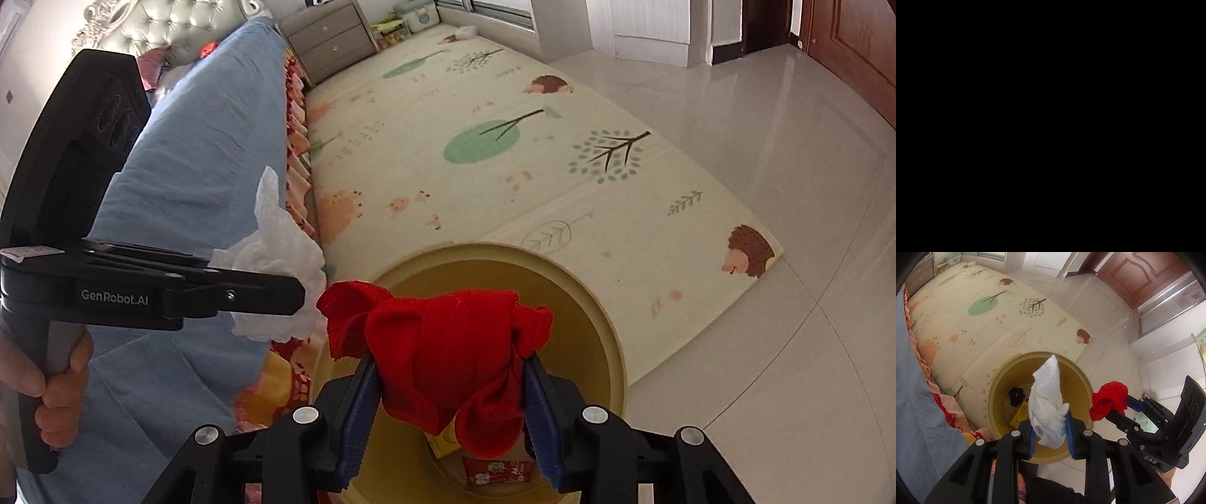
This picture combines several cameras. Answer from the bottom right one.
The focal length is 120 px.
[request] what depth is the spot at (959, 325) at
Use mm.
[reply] 461
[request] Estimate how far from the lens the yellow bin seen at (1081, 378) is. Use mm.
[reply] 337
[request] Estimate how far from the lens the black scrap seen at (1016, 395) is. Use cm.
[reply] 49.3
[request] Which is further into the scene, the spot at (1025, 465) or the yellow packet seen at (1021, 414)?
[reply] yellow packet seen at (1021, 414)
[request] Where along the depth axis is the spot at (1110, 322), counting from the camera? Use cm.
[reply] 95.6
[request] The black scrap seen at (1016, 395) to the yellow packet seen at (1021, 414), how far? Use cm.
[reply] 8.0
